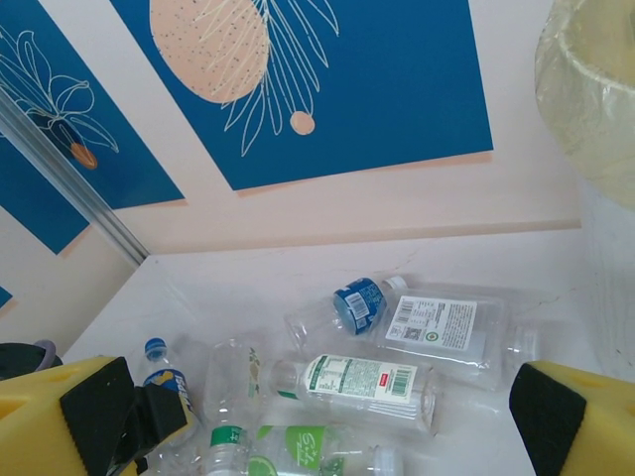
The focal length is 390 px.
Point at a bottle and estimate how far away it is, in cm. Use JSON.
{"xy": [333, 450], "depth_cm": 34.7}
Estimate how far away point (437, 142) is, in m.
0.474
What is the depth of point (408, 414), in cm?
33.9
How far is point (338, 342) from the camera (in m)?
0.482
